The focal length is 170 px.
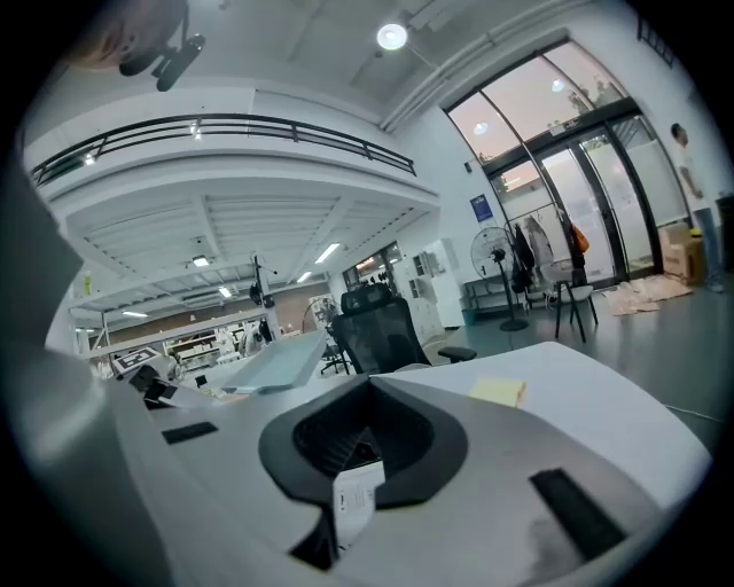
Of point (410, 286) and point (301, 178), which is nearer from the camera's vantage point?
point (301, 178)

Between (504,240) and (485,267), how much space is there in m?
0.59

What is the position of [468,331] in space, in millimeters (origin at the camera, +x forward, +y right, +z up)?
(2530, 1650, -716)

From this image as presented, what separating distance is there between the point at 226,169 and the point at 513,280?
13.120 ft

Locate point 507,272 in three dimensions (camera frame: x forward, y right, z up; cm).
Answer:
(239.6, 232.9, 26.2)

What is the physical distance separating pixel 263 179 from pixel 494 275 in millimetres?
3607

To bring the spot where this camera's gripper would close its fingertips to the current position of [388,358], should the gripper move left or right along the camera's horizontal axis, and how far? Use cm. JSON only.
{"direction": "right", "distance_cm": 13.6}

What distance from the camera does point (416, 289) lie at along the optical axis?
3449mm

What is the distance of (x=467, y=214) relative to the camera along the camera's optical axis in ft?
9.46

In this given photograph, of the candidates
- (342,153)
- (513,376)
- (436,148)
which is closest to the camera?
(513,376)

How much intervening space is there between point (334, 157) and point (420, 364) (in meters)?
2.29

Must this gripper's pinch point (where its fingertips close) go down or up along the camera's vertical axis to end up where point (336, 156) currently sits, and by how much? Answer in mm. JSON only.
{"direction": "up", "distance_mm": 1673}

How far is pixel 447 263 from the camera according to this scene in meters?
3.11

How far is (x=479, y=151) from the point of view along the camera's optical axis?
2.50 metres

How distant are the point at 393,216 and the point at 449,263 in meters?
1.75

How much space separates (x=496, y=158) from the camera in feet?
7.54

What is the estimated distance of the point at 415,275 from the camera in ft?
11.81

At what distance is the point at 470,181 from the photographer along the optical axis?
265.7cm

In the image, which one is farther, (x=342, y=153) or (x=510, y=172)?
(x=510, y=172)

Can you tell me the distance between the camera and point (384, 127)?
131.15 inches

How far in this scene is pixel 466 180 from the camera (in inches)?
106.95

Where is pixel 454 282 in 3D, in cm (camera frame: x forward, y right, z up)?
(289.1, 156.7, 9.8)

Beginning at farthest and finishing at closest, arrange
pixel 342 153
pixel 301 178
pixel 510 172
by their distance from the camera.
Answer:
pixel 510 172
pixel 342 153
pixel 301 178

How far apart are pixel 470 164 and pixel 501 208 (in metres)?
1.02

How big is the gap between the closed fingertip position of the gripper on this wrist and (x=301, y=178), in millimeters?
2039

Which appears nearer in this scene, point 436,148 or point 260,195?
point 260,195

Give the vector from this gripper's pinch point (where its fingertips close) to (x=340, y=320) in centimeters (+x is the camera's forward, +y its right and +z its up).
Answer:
(99.1, -16.9, -15.7)
